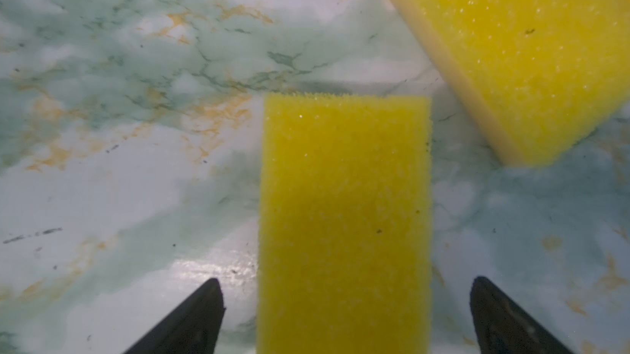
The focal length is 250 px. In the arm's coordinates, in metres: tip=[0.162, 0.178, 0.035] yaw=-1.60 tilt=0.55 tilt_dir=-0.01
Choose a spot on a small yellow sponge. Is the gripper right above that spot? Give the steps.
Small yellow sponge: pixel (346, 198)
Where the gripper would land: (342, 280)
Offset right in the picture ≈ 0.001 m
Offset up in the picture ≈ 0.031 m
Picture right, in the arm's axes = (cos(yaw), sin(yaw)) = (cos(-1.60), sin(-1.60)) = (-0.029, -1.000)
Picture up, in the arm's axes = (-sin(yaw), cos(yaw)) = (1.000, -0.029)
Move = offset right * picture right + offset up * picture up = 0.001 * (-0.029, -1.000) + 0.031 * (1.000, -0.029) = (0.031, -0.002) m
Target = tip + move = (0.162, 0.178) + (0.031, -0.002) = (0.193, 0.176) m
Length of the move = sqrt(0.031^2 + (-0.002)^2) = 0.031 m
Lined up (within 0.02 m)? 0.031 >= 0.02, so no
